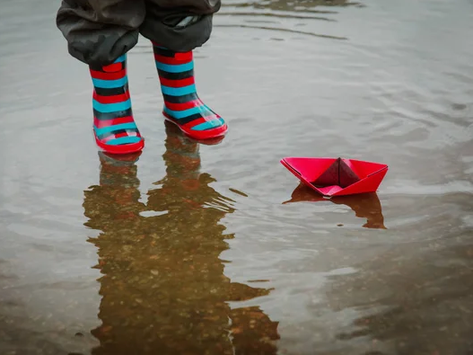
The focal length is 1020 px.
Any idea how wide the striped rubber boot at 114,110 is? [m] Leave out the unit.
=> 0.08
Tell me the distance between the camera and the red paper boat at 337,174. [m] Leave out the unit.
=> 1.89
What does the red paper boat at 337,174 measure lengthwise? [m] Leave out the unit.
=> 0.19
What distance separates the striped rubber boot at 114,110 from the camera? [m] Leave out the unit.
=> 2.14
